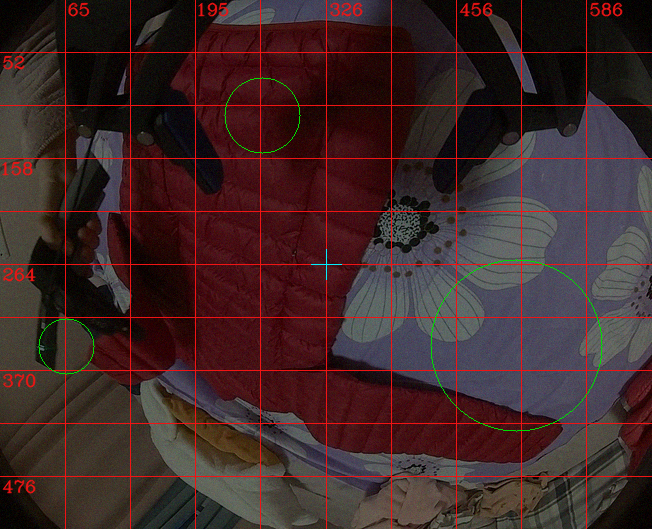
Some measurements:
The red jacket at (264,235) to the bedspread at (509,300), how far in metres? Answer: 0.220 m
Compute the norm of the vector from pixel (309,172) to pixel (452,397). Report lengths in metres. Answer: 0.268 m
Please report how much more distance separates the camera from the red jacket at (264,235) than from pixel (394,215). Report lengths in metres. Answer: 0.030 m
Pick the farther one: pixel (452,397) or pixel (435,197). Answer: Pixel (452,397)
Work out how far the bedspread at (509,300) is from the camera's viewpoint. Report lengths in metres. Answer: 0.167 m
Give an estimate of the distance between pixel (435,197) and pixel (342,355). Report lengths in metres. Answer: 0.197 m
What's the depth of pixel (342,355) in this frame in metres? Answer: 0.272 m
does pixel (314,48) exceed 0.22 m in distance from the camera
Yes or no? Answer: No
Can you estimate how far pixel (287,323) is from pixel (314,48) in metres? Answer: 0.243 m
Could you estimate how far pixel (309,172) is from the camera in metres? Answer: 0.174 m
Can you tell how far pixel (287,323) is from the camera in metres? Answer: 0.247 m
